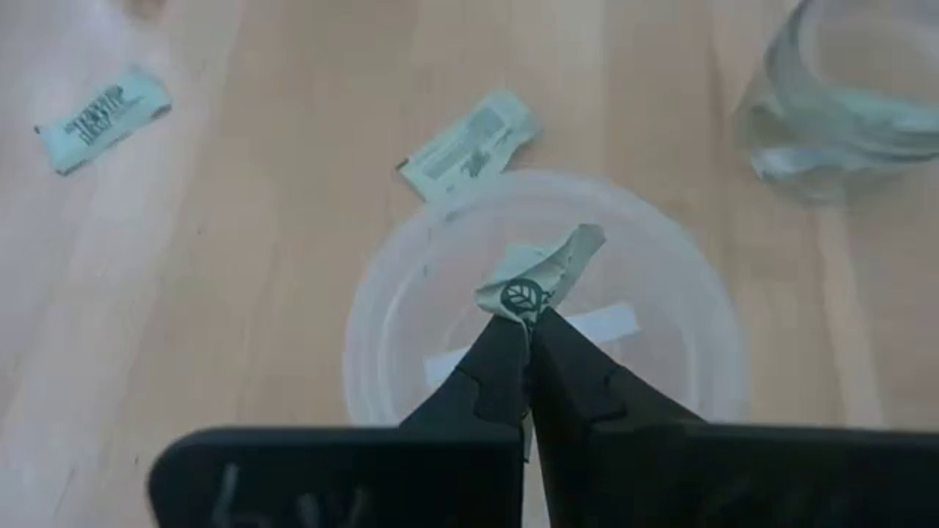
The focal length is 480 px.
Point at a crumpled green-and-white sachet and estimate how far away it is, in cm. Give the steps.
Location: (537, 279)
Endpoints: (513, 248), (570, 289)
Span in the image = sqrt((570 - 513)**2 + (289 - 248)**2) = 70 px
Actual span ~ 1.6 cm
Distance = focal length * actual span / span in the image = 480 * 1.6 / 70 = 11.0 cm
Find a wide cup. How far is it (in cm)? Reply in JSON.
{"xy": [668, 316], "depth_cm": 14.8}
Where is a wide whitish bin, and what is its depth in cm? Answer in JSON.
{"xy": [385, 346], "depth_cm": 14.1}
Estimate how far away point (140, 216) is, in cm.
21.5
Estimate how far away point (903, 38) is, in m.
0.165
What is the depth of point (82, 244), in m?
0.213
